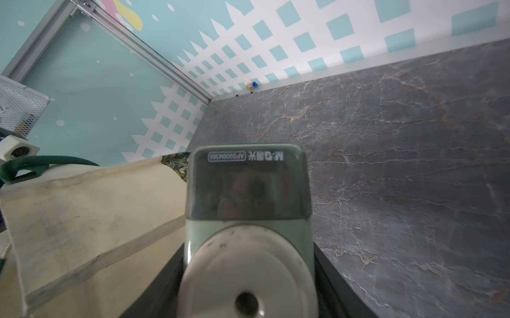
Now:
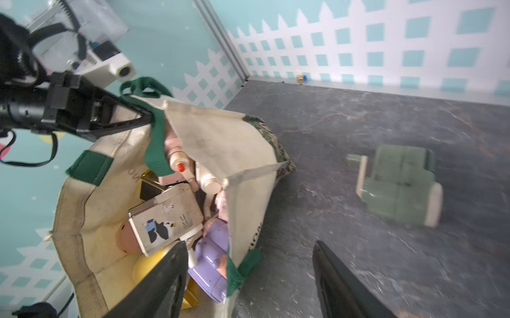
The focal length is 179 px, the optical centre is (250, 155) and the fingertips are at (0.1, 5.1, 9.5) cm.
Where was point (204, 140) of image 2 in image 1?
[64, 221]
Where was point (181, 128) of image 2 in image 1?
[24, 219]
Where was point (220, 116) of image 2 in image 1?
[113, 174]
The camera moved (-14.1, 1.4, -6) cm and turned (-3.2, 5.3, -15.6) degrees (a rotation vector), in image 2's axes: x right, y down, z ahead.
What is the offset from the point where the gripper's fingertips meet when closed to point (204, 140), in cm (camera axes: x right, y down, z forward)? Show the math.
Match in image 1: (64, 221)
Lens distortion: small
With the camera's turn undone = (64, 221) rotated by (3.2, -5.3, 15.6) degrees = (17, 157)
Disparity in x = 17 - 204 = -187 px
Pixels from centre = 17 - 250 = -233 px
Depth = (focal length × move right - pixels from centre × move ahead) / disparity = (179 × (-14.1) - (-233) × (-6)) / (-187) = (-2523.9 - 1398) / (-187) = -3921.9 / (-187) = 21.0 cm
Right of the camera = (x - centre x) × depth / focal length = (204 - 250) × 21.0 / 179 = -5.4 cm
Down from the camera = (y - centre y) × depth / focal length = (140 - 155) × 21.0 / 179 = -1.8 cm
From the fingertips = (right, down, depth) - fingertips = (-5.4, -1.8, 21.0) - (0.1, 5.1, 9.5) = (-5.5, -6.9, 11.5) cm
Between the fingers? no
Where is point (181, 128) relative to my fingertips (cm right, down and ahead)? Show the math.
Match in image 1: (24, 219)
Lens distortion: small
With the camera's turn undone = (24, 219) rotated by (3.2, -5.3, 15.6) degrees = (-31, 143)
Disparity in x = -31 - 181 = -212 px
Pixels from centre = -31 - 250 = -281 px
Depth = (focal length × move right - pixels from centre × move ahead) / disparity = (179 × (-14.1) - (-281) × (-6)) / (-212) = (-2523.9 - 1686) / (-212) = -4209.9 / (-212) = 19.9 cm
Right of the camera ≈ -7.7 cm
Down from the camera ≈ -2.8 cm
From the fingertips = (right, down, depth) - fingertips = (-7.7, -2.8, 19.9) - (0.1, 5.1, 9.5) = (-7.8, -7.9, 10.4) cm
Between the fingers? no
